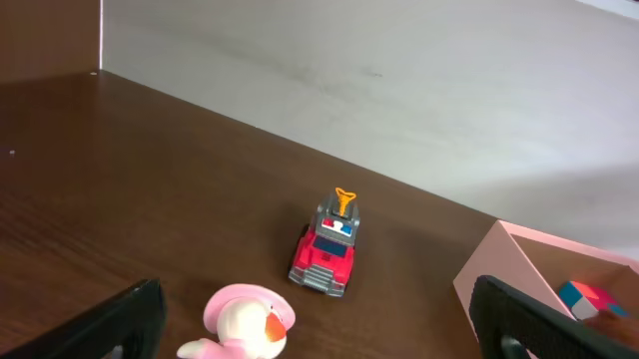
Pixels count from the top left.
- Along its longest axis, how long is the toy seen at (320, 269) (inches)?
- 4.2 inches
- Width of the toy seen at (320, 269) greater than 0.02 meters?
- yep
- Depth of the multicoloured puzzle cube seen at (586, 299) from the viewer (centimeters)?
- 36.3 centimeters
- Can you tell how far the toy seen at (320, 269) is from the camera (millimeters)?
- 307 millimeters
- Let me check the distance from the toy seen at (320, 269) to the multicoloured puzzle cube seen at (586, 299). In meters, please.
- 0.310 meters
